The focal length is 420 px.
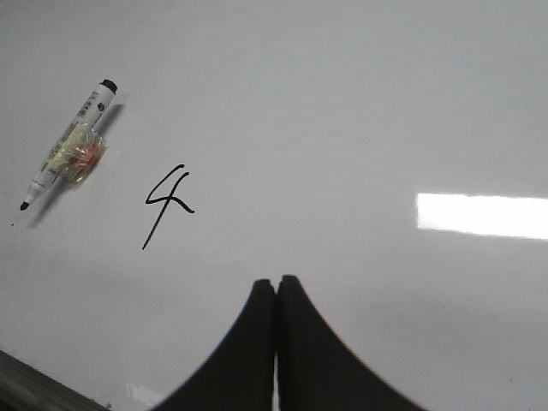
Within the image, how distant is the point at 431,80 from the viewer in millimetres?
271

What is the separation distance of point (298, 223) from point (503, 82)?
0.484 ft

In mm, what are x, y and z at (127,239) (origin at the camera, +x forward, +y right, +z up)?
(315, -113, -32)

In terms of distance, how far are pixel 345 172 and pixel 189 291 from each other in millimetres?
125

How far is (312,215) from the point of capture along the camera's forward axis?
10.22 inches

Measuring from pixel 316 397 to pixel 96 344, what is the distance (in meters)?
0.26

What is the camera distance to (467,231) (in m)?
0.22

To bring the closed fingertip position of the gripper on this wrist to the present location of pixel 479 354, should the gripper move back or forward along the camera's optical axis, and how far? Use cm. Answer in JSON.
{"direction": "forward", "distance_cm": 7.3}

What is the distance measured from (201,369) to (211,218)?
0.22 m

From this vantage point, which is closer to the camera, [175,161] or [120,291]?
[120,291]

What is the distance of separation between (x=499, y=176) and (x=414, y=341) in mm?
98

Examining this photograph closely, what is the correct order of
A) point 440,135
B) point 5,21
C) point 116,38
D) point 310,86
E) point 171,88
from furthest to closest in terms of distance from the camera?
point 5,21 → point 116,38 → point 171,88 → point 310,86 → point 440,135

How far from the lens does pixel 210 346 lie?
246 millimetres

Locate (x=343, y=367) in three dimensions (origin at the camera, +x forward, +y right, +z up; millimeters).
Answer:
(73, 12, -30)

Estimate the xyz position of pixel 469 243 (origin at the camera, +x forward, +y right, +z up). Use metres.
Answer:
(0.214, 0.098, -0.024)

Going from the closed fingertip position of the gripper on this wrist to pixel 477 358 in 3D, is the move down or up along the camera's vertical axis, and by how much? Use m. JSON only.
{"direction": "down", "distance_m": 0.041}

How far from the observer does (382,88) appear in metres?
0.28

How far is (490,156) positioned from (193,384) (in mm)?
215

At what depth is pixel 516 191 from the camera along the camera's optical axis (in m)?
0.22

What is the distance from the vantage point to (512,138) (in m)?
0.23

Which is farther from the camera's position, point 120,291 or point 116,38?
point 116,38

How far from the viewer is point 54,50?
1.691ft

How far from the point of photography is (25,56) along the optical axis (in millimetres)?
540

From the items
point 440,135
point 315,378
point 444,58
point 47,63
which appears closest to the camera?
point 315,378

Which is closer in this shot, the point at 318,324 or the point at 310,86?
the point at 318,324

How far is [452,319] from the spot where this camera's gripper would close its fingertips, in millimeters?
121

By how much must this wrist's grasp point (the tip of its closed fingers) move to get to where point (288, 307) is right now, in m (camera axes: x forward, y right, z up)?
(-0.022, 0.002, 0.006)
